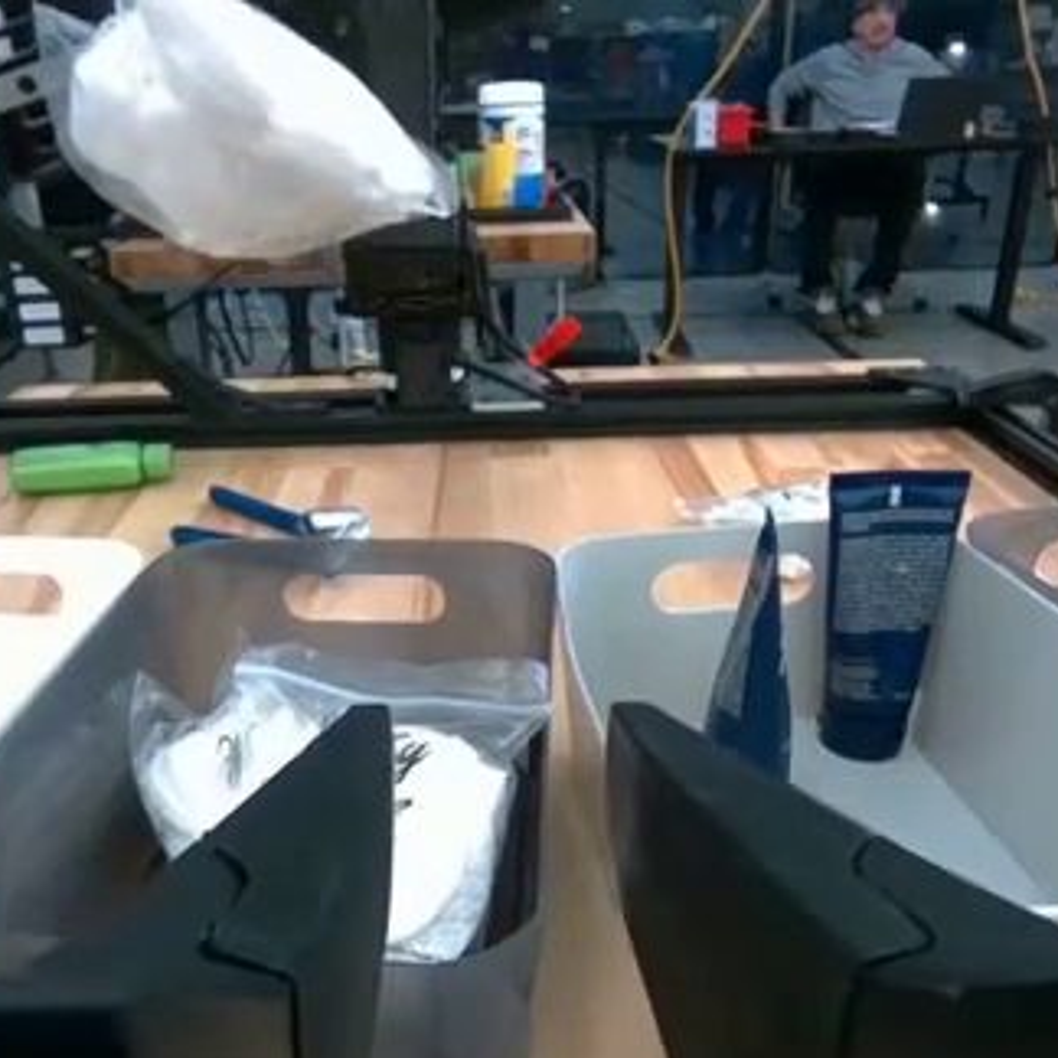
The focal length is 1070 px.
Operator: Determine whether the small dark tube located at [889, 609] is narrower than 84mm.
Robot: yep
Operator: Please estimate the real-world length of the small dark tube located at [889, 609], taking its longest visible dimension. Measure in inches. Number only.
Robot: 4.0
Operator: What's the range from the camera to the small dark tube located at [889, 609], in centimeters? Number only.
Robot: 35.5
